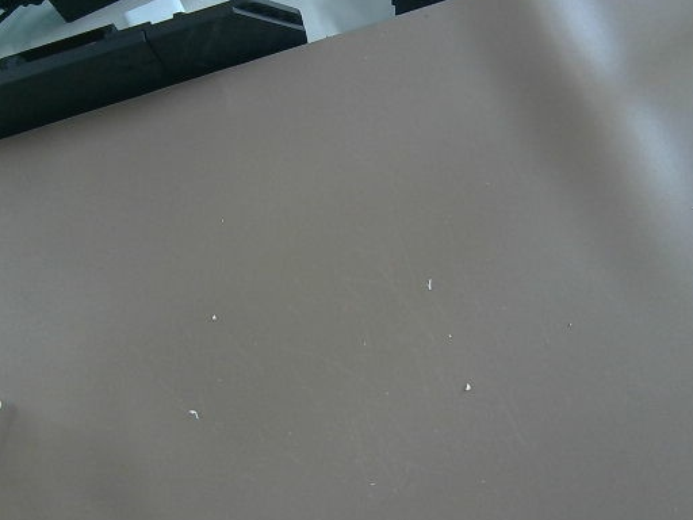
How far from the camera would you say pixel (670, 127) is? 44 cm.
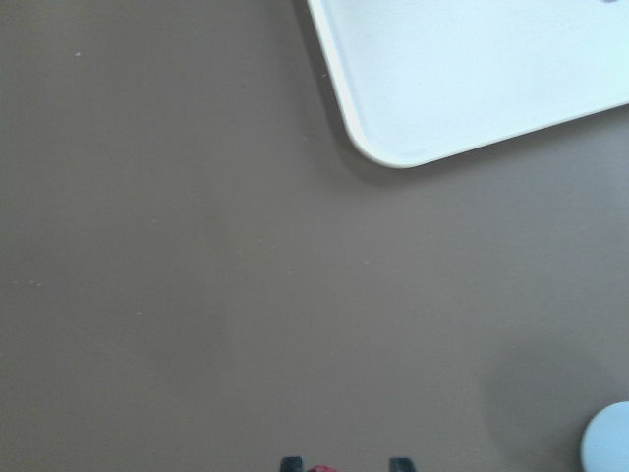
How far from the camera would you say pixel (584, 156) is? 29 cm.
